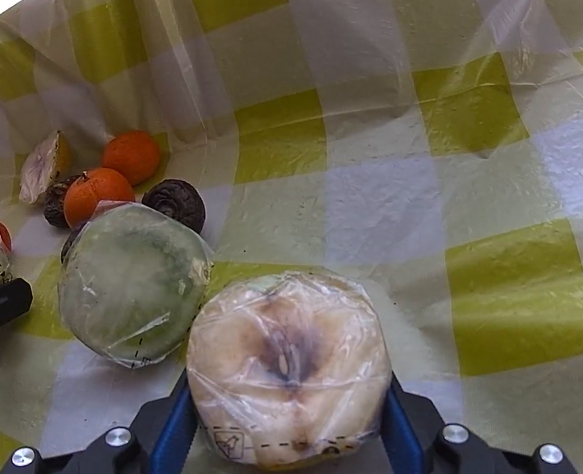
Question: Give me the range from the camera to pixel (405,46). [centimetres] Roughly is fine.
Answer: 17 centimetres

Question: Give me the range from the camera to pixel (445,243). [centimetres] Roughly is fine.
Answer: 14 centimetres

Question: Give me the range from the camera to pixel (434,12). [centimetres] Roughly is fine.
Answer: 16 centimetres

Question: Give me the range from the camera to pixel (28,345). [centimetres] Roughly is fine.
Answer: 14 centimetres

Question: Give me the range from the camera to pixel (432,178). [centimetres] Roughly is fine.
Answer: 16 centimetres

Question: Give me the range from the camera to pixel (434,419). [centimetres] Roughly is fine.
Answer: 8 centimetres

